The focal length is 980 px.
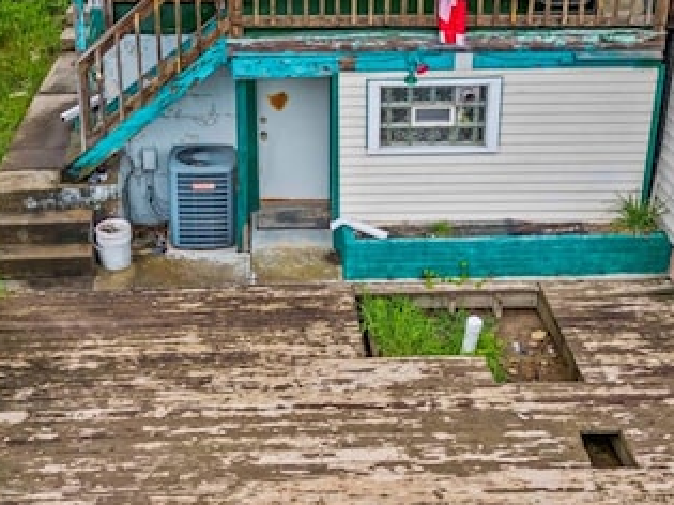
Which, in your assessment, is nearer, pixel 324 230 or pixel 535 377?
pixel 535 377

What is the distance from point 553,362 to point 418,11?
326 cm

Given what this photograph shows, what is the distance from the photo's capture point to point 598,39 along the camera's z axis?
8.51 metres

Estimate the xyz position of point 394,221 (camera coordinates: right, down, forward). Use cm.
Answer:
(55, -30, 927)

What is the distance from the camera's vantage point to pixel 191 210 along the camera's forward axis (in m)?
9.31

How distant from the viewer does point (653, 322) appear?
8.30 meters

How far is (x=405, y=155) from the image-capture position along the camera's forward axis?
901 cm

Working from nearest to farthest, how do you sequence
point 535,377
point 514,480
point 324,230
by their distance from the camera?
point 514,480 → point 535,377 → point 324,230

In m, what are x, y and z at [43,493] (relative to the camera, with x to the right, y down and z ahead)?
(-1.87, 1.53, 6.37)

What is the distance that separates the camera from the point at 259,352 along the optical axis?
25.9 ft

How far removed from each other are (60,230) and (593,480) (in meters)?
5.08

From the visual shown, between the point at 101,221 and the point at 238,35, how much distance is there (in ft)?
7.39

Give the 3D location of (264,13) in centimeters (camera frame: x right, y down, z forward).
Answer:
(-67, -221, 891)

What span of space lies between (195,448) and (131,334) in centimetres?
162

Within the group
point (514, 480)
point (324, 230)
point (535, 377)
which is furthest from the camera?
point (324, 230)

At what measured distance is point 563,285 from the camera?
893 centimetres

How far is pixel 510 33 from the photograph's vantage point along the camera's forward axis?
857 centimetres

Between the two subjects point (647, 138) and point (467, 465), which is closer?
point (467, 465)

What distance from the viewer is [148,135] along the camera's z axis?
9.64 m

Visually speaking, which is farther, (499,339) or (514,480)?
(499,339)

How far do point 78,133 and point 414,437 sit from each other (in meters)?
4.92

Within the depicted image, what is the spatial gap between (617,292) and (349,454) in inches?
131
